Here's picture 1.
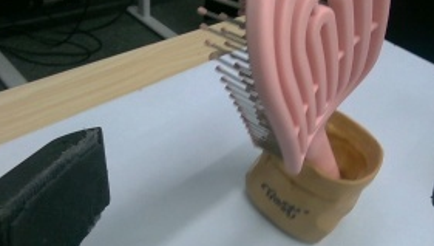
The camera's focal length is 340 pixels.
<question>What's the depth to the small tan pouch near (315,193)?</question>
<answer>21.3 cm.</answer>
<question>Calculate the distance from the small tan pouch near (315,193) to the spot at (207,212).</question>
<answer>9.0 cm.</answer>
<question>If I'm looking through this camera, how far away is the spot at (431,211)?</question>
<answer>28.8 cm.</answer>
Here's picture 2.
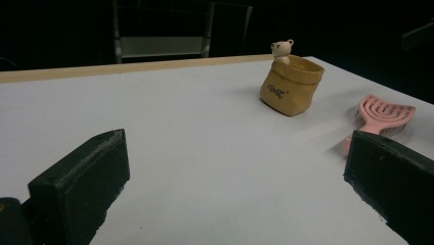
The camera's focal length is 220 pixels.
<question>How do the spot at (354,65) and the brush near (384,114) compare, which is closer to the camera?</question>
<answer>The brush near (384,114).</answer>
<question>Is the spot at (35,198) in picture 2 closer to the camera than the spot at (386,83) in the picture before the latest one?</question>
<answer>Yes.</answer>
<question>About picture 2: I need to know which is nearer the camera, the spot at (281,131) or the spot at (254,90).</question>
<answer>The spot at (281,131).</answer>
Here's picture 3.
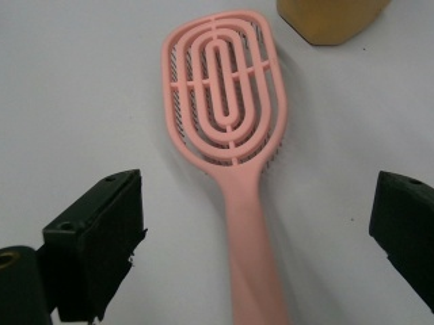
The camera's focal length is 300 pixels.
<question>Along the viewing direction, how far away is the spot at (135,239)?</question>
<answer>9.2 cm.</answer>
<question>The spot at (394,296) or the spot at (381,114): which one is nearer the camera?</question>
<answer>The spot at (394,296).</answer>
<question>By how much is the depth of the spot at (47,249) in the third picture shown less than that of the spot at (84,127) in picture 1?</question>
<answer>24.9 cm.</answer>
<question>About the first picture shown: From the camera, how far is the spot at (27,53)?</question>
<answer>152.2 cm.</answer>
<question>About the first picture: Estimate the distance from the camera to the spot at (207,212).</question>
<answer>26.4 cm.</answer>
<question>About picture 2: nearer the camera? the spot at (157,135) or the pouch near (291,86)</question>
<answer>The spot at (157,135).</answer>
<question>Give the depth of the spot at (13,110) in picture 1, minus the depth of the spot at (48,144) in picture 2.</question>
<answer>11.7 cm.</answer>
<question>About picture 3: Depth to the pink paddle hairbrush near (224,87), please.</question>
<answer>18.2 cm.</answer>
